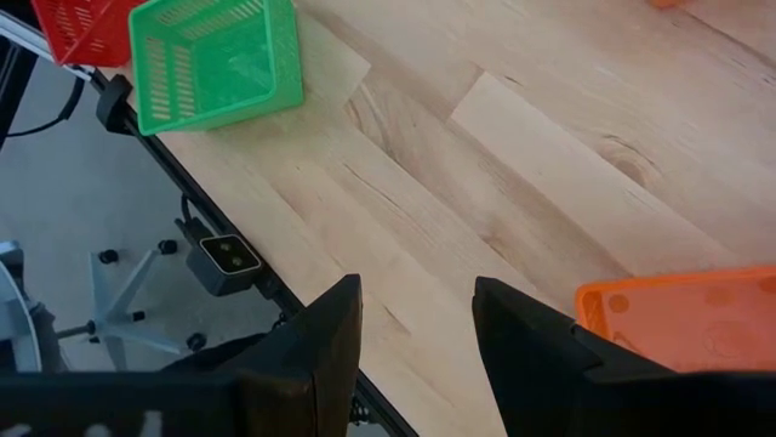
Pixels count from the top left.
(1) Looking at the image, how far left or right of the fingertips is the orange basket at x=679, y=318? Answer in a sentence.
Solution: The horizontal offset in the image from the tool tip to the orange basket at x=679, y=318 is 171 millimeters to the right.
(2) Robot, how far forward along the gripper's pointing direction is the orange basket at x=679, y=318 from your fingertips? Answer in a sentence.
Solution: The axial distance from the jaws to the orange basket at x=679, y=318 is 107 millimeters.
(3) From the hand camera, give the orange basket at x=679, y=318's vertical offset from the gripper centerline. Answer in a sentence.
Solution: The gripper's vertical error to the orange basket at x=679, y=318, expressed in its own frame, is 83 millimeters down.
